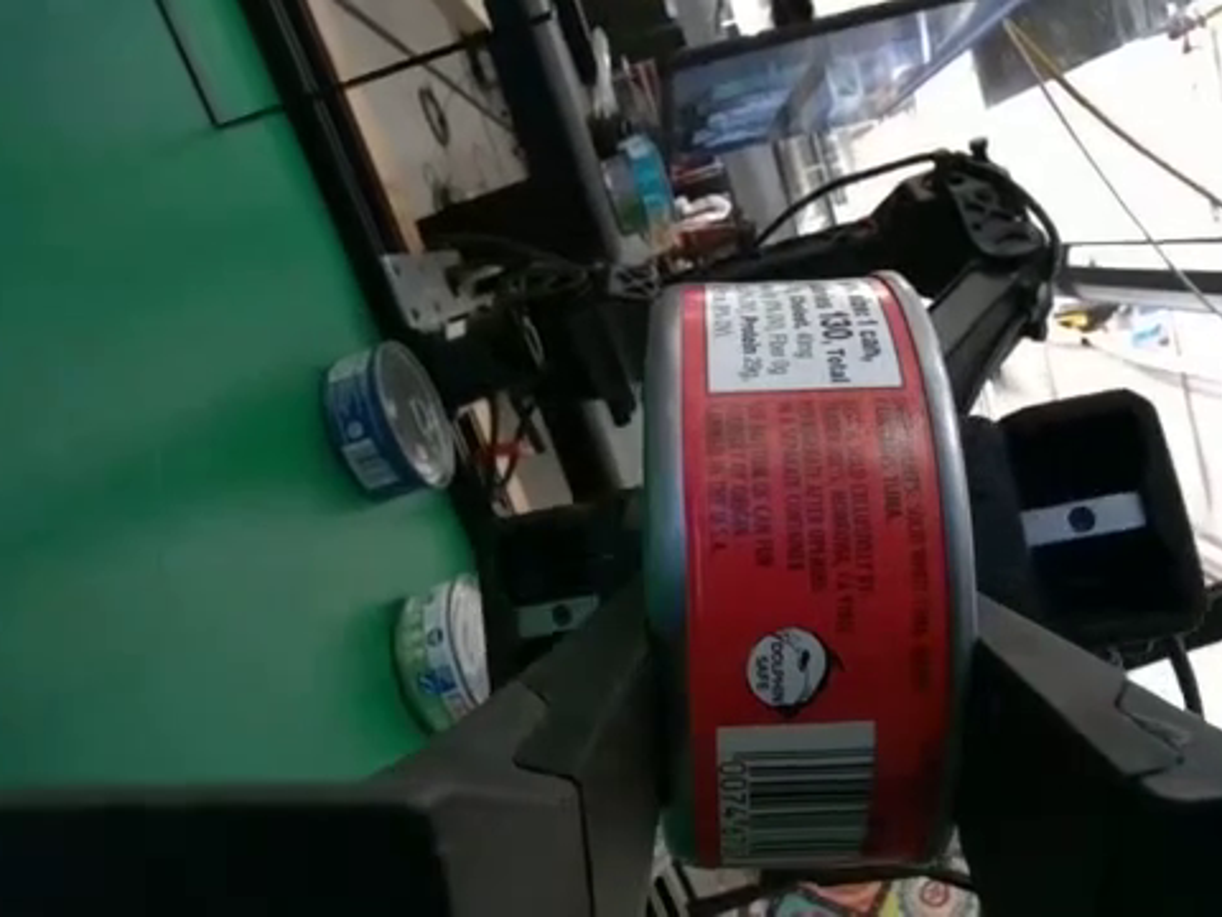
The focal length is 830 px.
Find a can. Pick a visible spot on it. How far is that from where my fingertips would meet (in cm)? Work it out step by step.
Where the fingertips would meet: at (799, 610), depth: about 11.0 cm
Can: at (808, 561), depth: about 8.5 cm
Forward = object depth - fingertip depth = 8.5 - 11.0 = -2.5 cm
Right of the fingertips: about -0.1 cm
Down from the fingertips: about -0.9 cm
Total distance = sqrt(forward^2 + right^2 + down^2) = sqrt((-2.5)^2 + (-0.1)^2 + (-0.9)^2) = 2.7 cm
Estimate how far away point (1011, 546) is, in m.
0.20
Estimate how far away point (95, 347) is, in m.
0.28
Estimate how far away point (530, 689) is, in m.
0.07
